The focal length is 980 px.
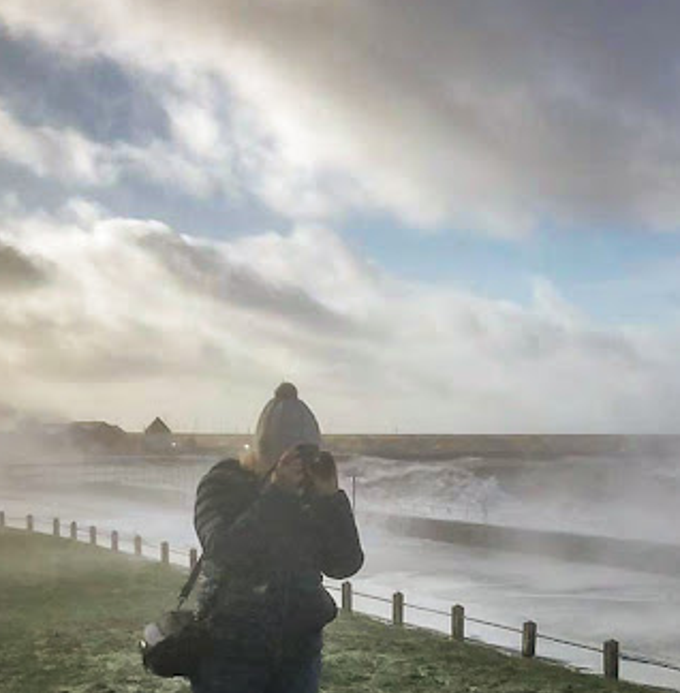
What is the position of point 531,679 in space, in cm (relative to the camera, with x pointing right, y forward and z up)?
(242, 1187, -422)

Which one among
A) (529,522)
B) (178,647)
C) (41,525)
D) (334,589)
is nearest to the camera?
(178,647)

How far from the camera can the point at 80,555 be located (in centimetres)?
2824

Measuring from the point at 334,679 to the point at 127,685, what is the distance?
2.37 metres

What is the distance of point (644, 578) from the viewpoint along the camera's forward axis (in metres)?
34.8

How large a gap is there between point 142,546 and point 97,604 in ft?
38.4

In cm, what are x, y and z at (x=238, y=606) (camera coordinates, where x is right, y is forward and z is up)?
(-43, 414, -112)

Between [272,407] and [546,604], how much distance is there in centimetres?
2435

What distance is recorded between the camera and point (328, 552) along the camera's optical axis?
4366mm

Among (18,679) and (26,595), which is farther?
(26,595)

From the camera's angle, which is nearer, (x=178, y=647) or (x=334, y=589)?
(x=178, y=647)

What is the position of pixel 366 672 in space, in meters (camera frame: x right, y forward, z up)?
(0.33, 11.81, -4.07)

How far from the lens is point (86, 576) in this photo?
22.7m

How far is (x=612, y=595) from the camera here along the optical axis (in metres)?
29.8

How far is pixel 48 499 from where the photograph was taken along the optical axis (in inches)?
2618

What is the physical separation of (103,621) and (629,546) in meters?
30.5

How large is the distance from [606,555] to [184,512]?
26.0m

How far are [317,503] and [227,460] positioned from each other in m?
0.44

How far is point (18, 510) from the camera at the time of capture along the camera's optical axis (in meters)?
54.5

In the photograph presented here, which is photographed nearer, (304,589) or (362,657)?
(304,589)

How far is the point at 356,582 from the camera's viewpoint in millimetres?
30991

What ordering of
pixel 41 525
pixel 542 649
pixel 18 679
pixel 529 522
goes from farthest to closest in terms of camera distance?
pixel 529 522
pixel 41 525
pixel 542 649
pixel 18 679

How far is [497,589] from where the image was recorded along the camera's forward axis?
29.6 meters
